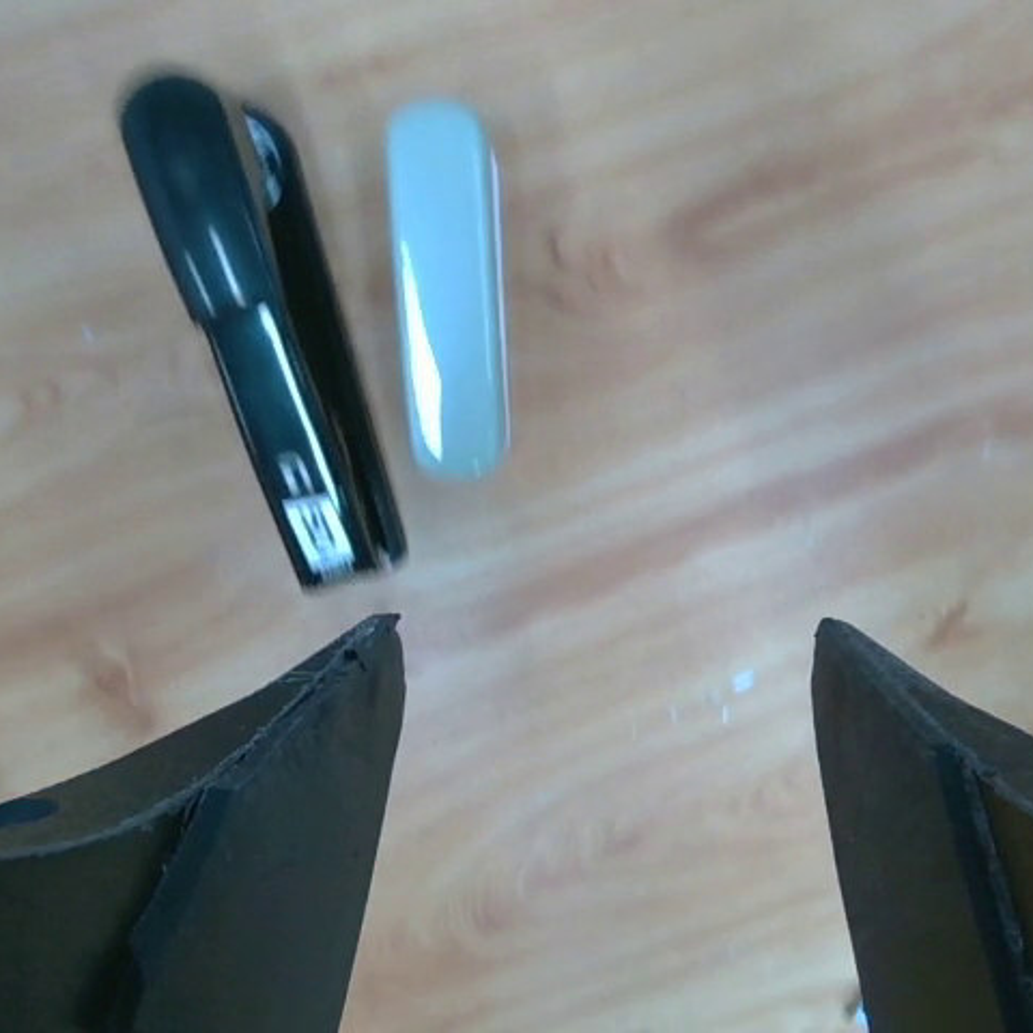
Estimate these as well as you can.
Tell me how long the black stapler is, end to end.
13.9 cm

